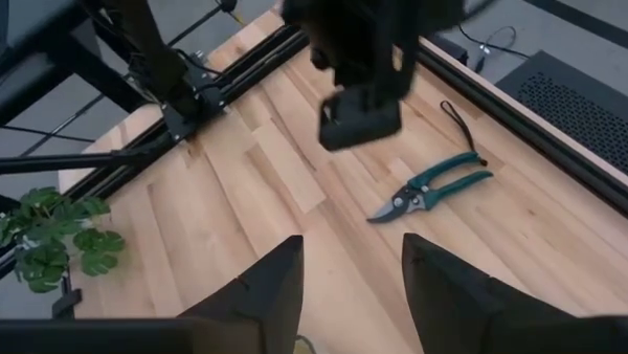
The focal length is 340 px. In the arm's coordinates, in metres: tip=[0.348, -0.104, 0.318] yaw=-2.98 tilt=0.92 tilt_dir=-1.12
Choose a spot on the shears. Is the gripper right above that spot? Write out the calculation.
Shears: pixel (415, 195)
Where the gripper would land: (435, 340)
Gap right in the image ~ 0.001 m
Gap up in the image ~ 0.177 m
Image right, in the arm's axes = (cos(yaw), sin(yaw)) = (cos(-2.98), sin(-2.98)) = (-0.987, -0.161)
Image up, in the arm's axes = (-sin(yaw), cos(yaw)) = (0.161, -0.987)
Move = gap right * image right + gap up * image up = 0.001 * (-0.987, -0.161) + 0.177 * (0.161, -0.987) = (0.028, -0.175) m
New position = tip + move = (0.348, -0.104) + (0.028, -0.175) = (0.376, -0.279) m
Length of the move = sqrt(0.028**2 + (-0.175)**2) = 0.177 m
Lined up (within 0.02 m)? 0.177 >= 0.02, so no
